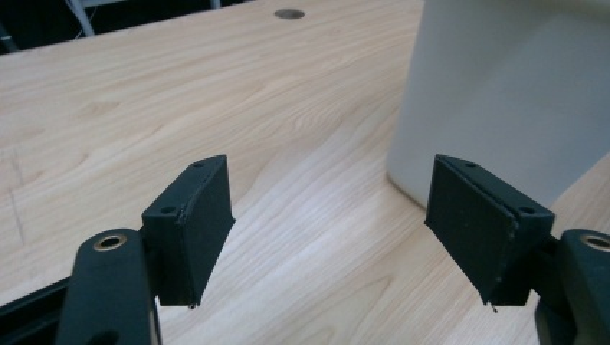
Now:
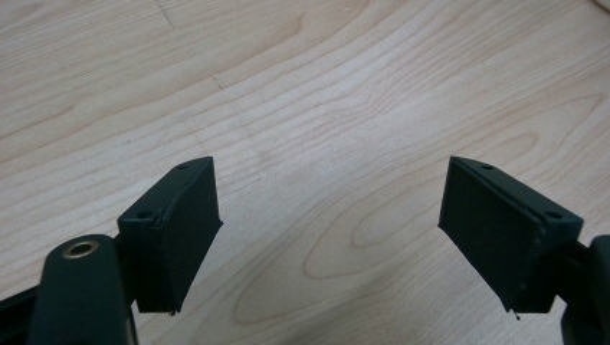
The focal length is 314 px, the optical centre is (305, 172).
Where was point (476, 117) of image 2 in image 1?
[285, 314]
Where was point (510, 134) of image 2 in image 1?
[311, 329]
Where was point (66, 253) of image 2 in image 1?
on the gripper
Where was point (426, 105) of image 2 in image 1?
[242, 307]
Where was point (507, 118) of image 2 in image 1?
[310, 312]
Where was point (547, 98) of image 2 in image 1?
[347, 285]
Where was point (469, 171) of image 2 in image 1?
on the gripper
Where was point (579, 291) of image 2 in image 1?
on the gripper
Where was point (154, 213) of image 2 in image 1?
on the gripper
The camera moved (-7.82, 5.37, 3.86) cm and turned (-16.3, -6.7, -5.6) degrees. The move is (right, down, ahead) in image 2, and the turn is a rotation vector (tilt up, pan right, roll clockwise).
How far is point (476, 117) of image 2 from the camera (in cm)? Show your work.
Match in image 1: (285, 314)
Lens distortion: small
Corrected for the turn = (285, 314) rotated by (16.3, 6.7, 5.6) degrees = (314, 216)
Parallax in x = 314 - 476 = -162 px
Pixels from centre = 314 - 305 = 9 px
Depth = (focal length × move right - pixels from centre × move ahead) / parallax = (314 × (-7.82) - 9 × 3.86) / (-162) = (-2455.48 - 34.74) / (-162) = -2490.22 / (-162) = 15.4 cm
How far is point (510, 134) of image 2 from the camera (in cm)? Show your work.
Match in image 1: (311, 329)
Lens distortion: small
Corrected for the turn = (311, 329) rotated by (16.3, 6.7, 5.6) degrees = (336, 231)
Parallax in x = 336 - 510 = -174 px
Pixels from centre = 336 - 305 = 31 px
Depth = (focal length × move right - pixels from centre × move ahead) / parallax = (314 × (-7.82) - 31 × 3.86) / (-174) = (-2455.48 - 119.66) / (-174) = -2575.14 / (-174) = 14.8 cm
